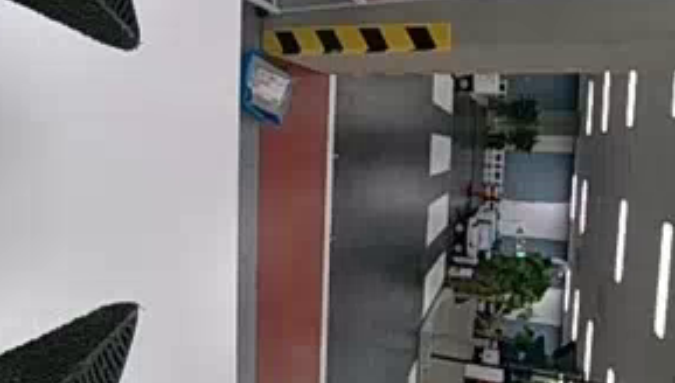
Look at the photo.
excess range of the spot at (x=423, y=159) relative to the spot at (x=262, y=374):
3.61 meters
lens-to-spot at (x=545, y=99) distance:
11.80 meters
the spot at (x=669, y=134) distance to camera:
5.83 meters
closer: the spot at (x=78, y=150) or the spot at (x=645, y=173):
the spot at (x=78, y=150)
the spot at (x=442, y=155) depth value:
7.61 meters
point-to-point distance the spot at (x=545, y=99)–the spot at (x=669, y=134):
6.25 meters
